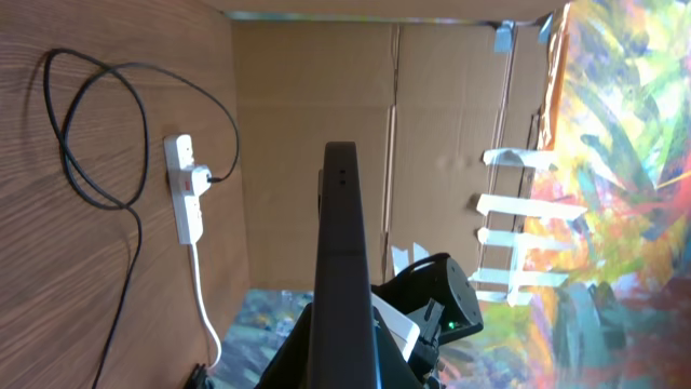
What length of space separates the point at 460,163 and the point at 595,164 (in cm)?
40.8

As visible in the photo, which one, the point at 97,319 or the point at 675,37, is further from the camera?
the point at 675,37

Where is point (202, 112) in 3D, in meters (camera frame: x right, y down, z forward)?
(-0.316, -0.181, 0.768)

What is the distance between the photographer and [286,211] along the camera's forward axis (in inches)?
43.02

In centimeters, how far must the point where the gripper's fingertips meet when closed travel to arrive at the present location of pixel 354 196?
3.5

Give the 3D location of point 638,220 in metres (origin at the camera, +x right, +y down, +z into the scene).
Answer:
(0.913, 0.080, 1.085)

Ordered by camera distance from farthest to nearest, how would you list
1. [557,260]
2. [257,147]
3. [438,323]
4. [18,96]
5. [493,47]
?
[557,260]
[257,147]
[493,47]
[18,96]
[438,323]

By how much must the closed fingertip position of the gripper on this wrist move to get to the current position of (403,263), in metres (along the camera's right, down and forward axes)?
(0.182, 0.183, 1.029)

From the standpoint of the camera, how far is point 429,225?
3.553 ft

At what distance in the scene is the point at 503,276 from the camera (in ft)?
3.732

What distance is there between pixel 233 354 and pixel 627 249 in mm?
1377

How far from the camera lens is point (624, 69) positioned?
96.3cm

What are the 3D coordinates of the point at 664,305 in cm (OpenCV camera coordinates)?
(107.1, 37.0, 117.1)

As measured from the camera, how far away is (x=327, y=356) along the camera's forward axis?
0.064 metres

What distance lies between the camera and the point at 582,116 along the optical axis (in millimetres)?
993

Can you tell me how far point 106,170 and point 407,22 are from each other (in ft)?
2.553

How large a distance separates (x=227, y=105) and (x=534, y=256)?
1.035m

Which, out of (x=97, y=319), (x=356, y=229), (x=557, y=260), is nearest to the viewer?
(x=356, y=229)

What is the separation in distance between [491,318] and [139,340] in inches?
41.87

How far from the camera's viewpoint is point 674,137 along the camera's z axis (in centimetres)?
101.7

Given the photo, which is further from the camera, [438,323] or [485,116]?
[485,116]

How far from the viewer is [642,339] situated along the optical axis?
121.1 cm

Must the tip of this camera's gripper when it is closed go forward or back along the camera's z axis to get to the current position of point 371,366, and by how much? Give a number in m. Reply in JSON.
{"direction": "back", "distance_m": 0.032}

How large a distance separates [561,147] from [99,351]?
1157 mm

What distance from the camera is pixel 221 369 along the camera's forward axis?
1194mm

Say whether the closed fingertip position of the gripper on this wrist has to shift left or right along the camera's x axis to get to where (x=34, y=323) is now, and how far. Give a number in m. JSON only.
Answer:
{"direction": "left", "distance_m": 0.327}

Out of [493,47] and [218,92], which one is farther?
[493,47]
